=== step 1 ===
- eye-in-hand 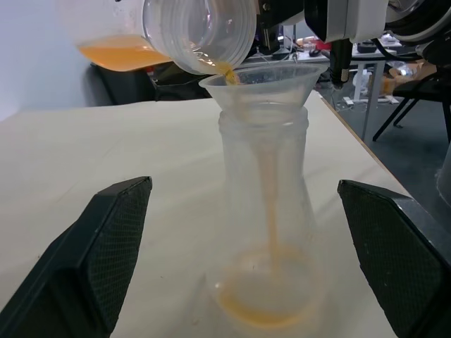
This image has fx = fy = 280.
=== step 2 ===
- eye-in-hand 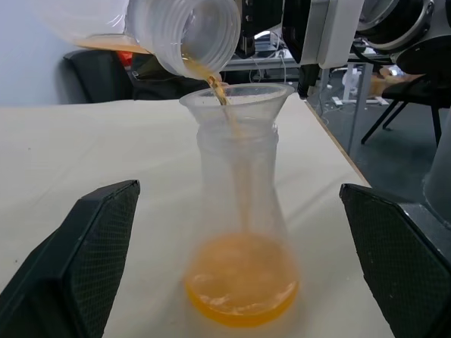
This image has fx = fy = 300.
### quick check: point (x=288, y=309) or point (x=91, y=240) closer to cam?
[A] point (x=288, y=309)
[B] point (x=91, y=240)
[B]

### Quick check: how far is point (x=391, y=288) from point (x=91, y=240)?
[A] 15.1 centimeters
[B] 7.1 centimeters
[B]

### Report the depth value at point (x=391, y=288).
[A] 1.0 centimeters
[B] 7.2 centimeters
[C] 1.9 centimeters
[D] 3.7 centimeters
[B]

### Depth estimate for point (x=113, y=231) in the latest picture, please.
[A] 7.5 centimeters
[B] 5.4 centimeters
[A]

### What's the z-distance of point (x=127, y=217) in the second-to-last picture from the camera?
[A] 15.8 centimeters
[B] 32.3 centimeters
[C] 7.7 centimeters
[C]

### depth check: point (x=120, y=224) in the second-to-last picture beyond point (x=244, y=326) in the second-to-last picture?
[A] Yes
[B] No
[B]

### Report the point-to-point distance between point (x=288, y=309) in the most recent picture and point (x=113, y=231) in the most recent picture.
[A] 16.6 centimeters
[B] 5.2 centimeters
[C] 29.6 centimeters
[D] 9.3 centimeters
[A]

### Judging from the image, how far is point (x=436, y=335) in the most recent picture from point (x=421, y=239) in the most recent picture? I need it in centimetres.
1.9 centimeters

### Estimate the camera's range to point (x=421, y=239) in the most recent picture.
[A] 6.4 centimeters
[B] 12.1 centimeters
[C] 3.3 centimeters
[A]

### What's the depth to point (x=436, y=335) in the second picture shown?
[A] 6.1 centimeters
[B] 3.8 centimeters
[A]

